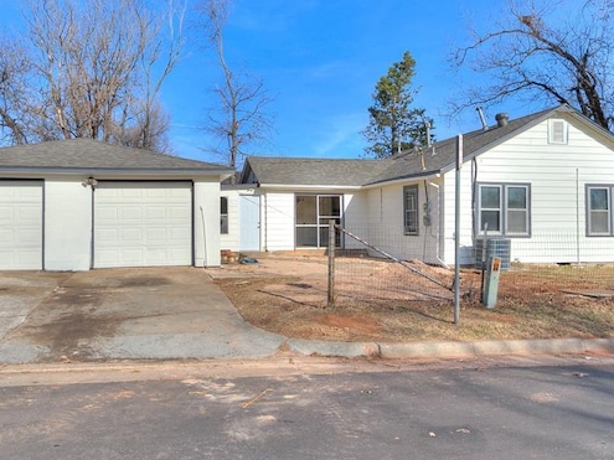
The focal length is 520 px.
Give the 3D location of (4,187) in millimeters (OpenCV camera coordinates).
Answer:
(-7711, -1068, 12846)

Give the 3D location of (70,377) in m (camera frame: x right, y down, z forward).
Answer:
(-2.51, 1.56, 5.47)

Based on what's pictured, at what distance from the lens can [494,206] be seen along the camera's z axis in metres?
15.9

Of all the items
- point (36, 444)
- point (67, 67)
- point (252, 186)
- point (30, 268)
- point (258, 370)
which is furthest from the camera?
point (67, 67)

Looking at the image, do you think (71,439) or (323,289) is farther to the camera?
(323,289)

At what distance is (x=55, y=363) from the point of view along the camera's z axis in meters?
5.81

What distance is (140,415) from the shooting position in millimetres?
4404

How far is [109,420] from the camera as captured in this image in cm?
428

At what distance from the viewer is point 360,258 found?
59.6 ft

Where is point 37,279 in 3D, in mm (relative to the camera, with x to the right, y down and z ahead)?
(-6030, 1115, 11432)

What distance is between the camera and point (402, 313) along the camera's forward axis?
834 centimetres

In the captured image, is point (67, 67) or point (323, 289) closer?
point (323, 289)

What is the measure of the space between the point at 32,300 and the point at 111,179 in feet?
17.8

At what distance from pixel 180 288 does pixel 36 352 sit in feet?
14.8

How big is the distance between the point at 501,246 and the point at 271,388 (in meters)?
11.3

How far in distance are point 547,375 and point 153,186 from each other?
35.9 ft

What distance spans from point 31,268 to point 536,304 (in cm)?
1150

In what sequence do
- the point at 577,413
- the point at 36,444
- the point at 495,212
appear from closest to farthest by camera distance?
the point at 36,444 → the point at 577,413 → the point at 495,212

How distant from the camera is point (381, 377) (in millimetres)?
5754

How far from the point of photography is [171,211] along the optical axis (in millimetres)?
14191

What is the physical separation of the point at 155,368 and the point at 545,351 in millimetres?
4999

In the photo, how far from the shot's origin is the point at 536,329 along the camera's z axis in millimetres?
7777
